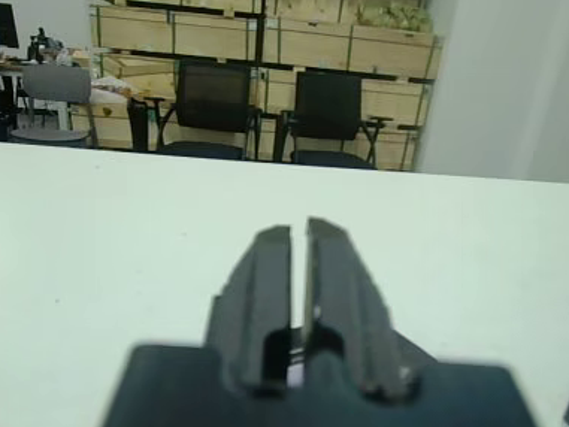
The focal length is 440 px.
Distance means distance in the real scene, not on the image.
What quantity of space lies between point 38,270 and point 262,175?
0.358 m

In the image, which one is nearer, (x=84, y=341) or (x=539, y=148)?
(x=84, y=341)

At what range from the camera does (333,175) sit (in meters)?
0.641

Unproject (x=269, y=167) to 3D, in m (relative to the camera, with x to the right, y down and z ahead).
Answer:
(-0.022, -0.065, 0.656)

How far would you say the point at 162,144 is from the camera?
2.820m

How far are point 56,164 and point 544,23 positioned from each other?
119.11 inches

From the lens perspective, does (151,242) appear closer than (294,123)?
Yes

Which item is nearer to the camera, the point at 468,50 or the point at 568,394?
the point at 568,394

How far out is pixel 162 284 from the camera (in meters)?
0.277

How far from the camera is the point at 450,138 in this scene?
2970 mm

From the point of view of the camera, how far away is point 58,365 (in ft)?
0.635

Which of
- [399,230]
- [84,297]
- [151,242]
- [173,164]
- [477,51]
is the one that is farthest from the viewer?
[477,51]

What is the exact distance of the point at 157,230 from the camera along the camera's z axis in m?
0.372

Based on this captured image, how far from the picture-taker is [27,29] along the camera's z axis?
356.6 cm

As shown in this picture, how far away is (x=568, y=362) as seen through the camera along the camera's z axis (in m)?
0.227

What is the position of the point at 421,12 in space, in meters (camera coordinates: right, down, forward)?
(0.915, -1.322, 3.116)

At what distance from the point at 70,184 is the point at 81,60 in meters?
3.013

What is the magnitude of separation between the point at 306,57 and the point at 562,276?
118.94 inches

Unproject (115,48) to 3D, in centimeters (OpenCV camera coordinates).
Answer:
(-114.3, -110.6, 318.5)

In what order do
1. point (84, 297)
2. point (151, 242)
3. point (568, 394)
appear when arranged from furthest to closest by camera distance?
1. point (151, 242)
2. point (84, 297)
3. point (568, 394)

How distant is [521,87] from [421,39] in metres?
0.713

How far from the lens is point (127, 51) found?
317.9cm

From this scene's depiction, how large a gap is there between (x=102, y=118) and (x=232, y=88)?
91.4cm
